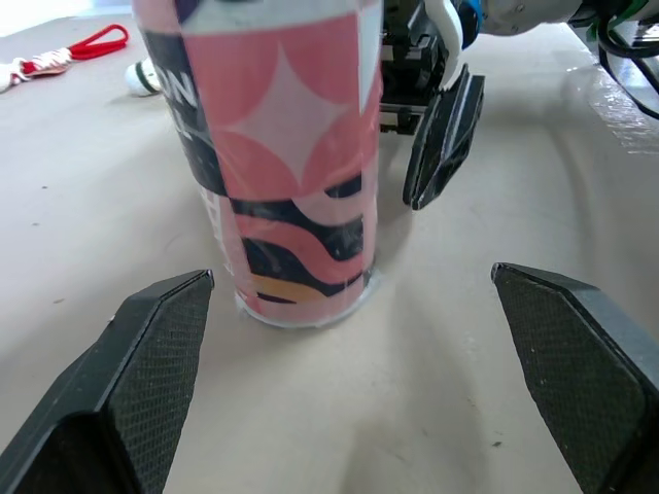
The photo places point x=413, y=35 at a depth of 171 mm.
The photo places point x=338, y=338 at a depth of 147 mm.
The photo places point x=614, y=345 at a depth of 62 mm.
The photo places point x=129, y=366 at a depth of 61 mm.
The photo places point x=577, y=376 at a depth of 70 mm.
